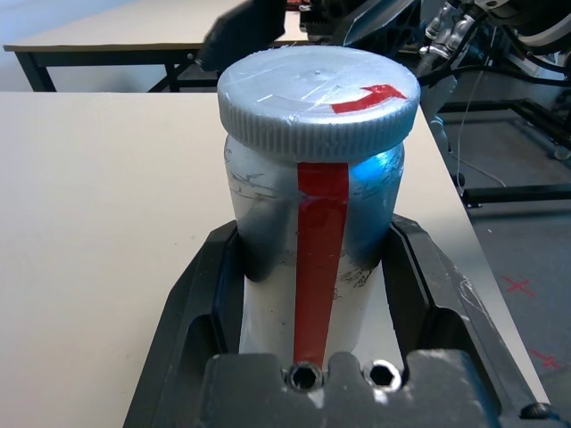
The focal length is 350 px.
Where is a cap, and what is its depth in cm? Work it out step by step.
Position in the image: (296, 102)
Edge pixels: (219, 103), (417, 103)
Size in pixels = 417 - 219 = 198 px
Actual size ≈ 4.8 cm
Depth = focal length * actual size / size in pixels = 350 * 4.8 / 198 = 8.5 cm
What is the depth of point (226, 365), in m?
0.063
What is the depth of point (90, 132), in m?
0.511
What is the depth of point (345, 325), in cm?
12.5
